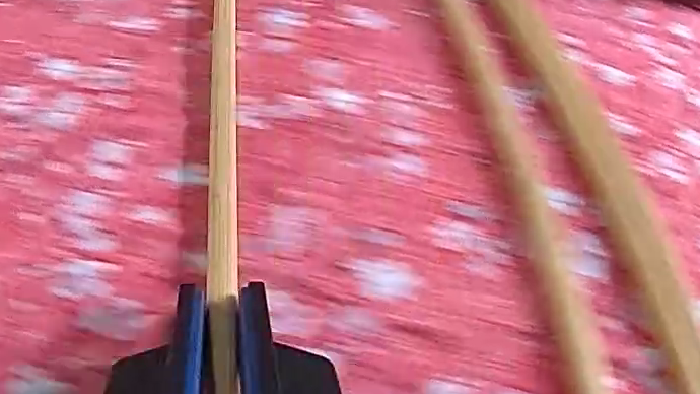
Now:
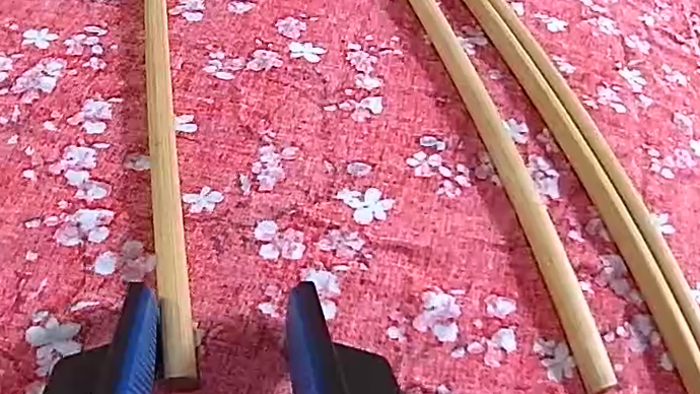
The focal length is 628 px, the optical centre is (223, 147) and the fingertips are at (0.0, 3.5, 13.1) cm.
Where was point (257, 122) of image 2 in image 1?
[277, 177]
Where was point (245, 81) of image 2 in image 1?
[270, 130]
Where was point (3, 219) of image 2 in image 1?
out of view
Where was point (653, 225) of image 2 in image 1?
[693, 312]
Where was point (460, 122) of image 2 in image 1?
[500, 187]
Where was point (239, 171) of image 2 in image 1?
[252, 231]
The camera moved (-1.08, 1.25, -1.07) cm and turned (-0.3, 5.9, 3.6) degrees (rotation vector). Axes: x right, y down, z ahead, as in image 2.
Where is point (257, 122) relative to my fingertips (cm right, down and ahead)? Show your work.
Match in image 1: (277, 177)
Lens distortion: small
Without the rotation = (277, 177) rotated by (0.3, -5.9, -3.6) degrees = (214, 172)
Shift in y = 172 − 122 = 50 px
Pixels from centre = 172 − 147 = 25 px
Depth = (focal length × move down − pixels from centre × move ahead) / shift = (628 × 1.25 − 25 × (-1.07)) / 50 = (785 − (-26.75)) / 50 = 811.75 / 50 = 16.2 cm
Right of the camera = (x − centre x) × depth / focal length = (257 − 223) × 16.2 / 628 = 0.9 cm
Down from the camera = (y − centre y) × depth / focal length = (122 − 147) × 16.2 / 628 = -0.6 cm
Offset = (right, down, depth) − fingertips = (0.9, -0.6, 16.2) − (0.0, 3.5, 13.1) = (0.9, -4.1, 3.1) cm
Would the fingertips close on that exact spot? no
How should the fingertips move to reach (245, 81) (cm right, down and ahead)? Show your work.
Match in image 1: (270, 130)
Lens distortion: small
Without the rotation = (270, 130) rotated by (0.3, -5.9, -3.6) degrees = (204, 126)
Shift in y = 126 − 81 = 45 px
Pixels from centre = 126 − 147 = -21 px
Depth = (focal length × move down − pixels from centre × move ahead) / shift = (628 × 1.25 − (-21) × (-1.07)) / 45 = (785 − 22.47) / 45 = 762.53 / 45 = 16.9 cm
Right of the camera = (x − centre x) × depth / focal length = (245 − 223) × 16.9 / 628 = 0.6 cm
Down from the camera = (y − centre y) × depth / focal length = (81 − 147) × 16.9 / 628 = -1.8 cm
Offset = (right, down, depth) − fingertips = (0.6, -1.8, 16.9) − (0.0, 3.5, 13.1) = (0.6, -5.3, 3.8) cm
Would the fingertips close on that exact spot? no
